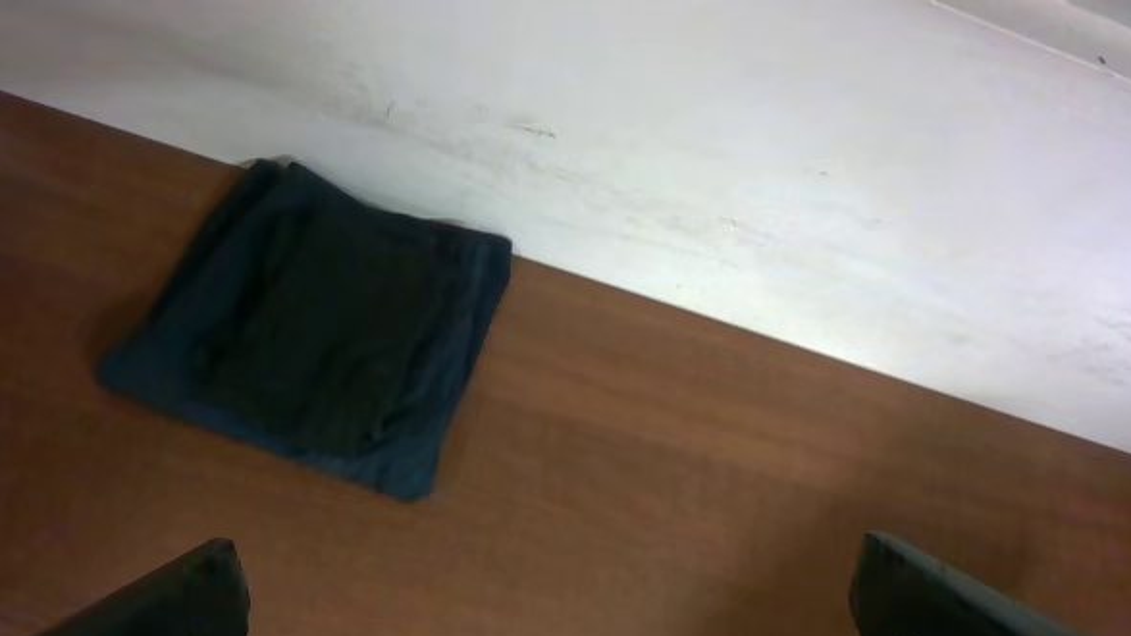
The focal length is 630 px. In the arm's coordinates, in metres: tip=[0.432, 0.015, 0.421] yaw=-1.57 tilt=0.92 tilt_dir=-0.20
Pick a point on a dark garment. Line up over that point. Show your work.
Dark garment: at (307, 344)
Spot straight below the gripper: (409, 622)
Error right in the picture ≈ -0.102 m
Error up in the picture ≈ 0.197 m
Picture right, in the arm's axes = (cos(yaw), sin(yaw)) = (cos(-1.57), sin(-1.57)) = (0.001, -1.000)
Picture up, in the arm's axes = (-sin(yaw), cos(yaw)) = (1.000, 0.001)
Move = error right · picture right + error up · picture up = -0.102 · (0.001, -1.000) + 0.197 · (1.000, 0.001) = (0.197, 0.102) m
Goal = tip + move = (0.432, 0.015) + (0.197, 0.102) = (0.629, 0.117) m
Distance to move = √(0.197² + 0.102²) = 0.222 m
Lined up already (within 0.02 m)? 0.222 ≥ 0.02, so no
